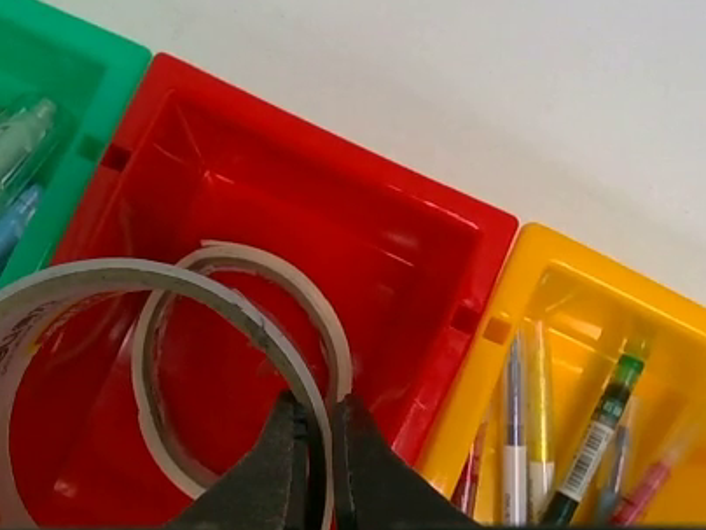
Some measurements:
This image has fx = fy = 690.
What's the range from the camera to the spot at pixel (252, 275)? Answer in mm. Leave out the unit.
258
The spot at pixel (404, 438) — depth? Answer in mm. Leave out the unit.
191
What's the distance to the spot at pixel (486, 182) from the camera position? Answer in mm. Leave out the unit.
284
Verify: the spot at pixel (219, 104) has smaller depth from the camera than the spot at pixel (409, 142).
yes
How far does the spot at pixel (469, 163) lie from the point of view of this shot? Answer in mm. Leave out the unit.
285
